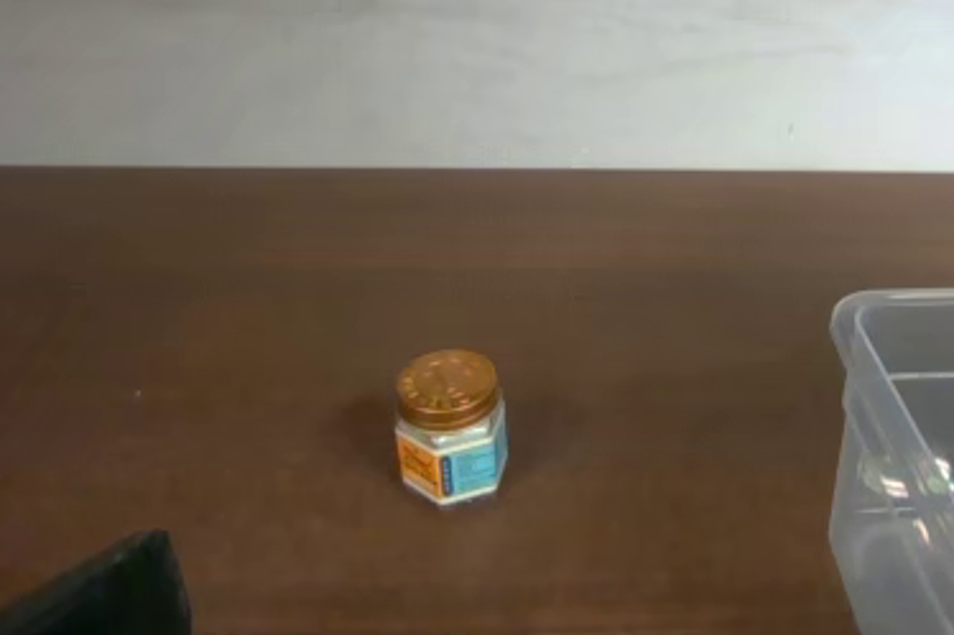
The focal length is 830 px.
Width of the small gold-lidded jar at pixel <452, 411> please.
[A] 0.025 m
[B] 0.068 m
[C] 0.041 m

[C]

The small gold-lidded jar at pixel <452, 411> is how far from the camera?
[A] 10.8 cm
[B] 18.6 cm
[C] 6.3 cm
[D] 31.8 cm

[D]

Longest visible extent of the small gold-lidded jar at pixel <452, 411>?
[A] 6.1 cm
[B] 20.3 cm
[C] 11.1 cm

[A]

